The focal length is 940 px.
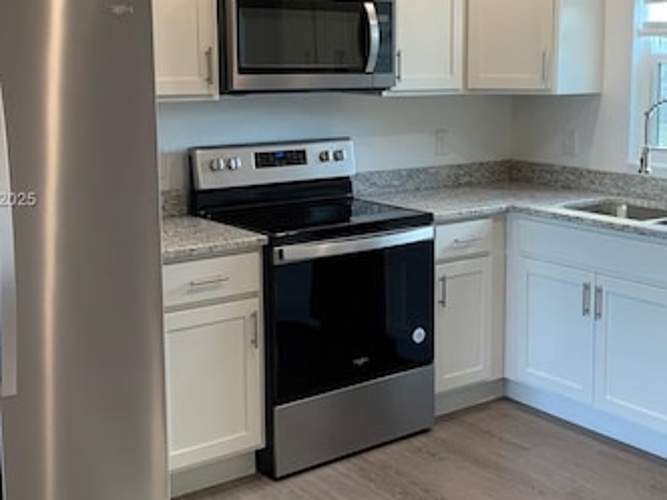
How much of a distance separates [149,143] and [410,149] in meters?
1.83

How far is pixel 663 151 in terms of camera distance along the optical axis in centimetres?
400

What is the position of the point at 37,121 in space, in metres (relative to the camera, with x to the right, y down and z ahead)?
(-0.79, -0.35, 2.59)

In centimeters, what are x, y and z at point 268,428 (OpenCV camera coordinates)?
(-23, 63, 343)

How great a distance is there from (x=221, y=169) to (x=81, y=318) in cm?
111

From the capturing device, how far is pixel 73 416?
281 centimetres

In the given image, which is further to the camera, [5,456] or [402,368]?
[402,368]

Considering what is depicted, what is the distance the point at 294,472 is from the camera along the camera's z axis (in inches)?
138

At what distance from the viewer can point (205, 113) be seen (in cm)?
371

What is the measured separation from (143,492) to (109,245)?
790 millimetres

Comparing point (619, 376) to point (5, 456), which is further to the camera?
point (619, 376)

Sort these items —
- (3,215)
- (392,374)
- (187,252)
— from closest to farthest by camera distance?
(3,215) → (187,252) → (392,374)

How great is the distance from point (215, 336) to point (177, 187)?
73 cm

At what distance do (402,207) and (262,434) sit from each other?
1.06m

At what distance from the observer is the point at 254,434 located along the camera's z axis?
341 centimetres

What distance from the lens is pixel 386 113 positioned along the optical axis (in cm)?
425

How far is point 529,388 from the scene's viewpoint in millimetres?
4107

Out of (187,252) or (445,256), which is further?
(445,256)

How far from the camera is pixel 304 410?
347cm

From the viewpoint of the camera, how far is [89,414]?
2834 mm

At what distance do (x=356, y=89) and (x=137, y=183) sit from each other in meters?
1.18

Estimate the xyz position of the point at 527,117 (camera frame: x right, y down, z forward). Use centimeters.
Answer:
(97, -66, 462)

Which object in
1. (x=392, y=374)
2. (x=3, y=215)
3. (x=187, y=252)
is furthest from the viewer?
(x=392, y=374)
